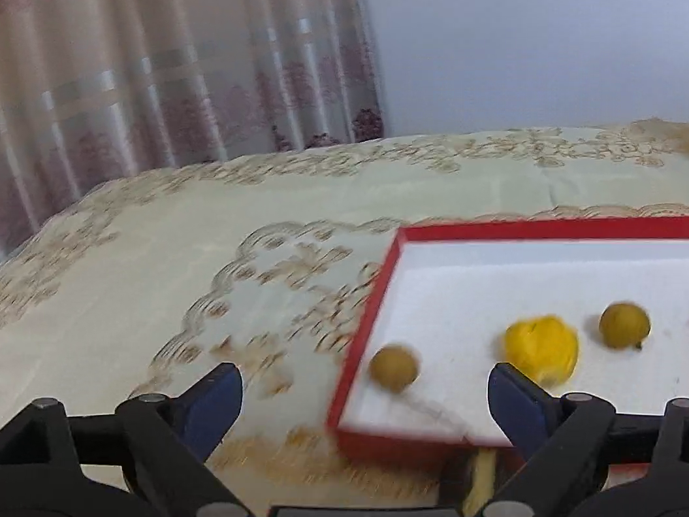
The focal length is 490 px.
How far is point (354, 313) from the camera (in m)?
0.34
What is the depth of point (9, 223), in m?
0.70
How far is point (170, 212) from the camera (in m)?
0.56
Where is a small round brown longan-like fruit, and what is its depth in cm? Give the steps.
Position in the image: (394, 366)
Edges: (375, 353), (413, 381)
Span in pixels = sqrt((413 - 375)**2 + (381 - 353)**2) = 47 px
Physical span ~ 2.6 cm
Depth = focal length * physical span / span in pixels = 490 * 2.6 / 47 = 27.1 cm
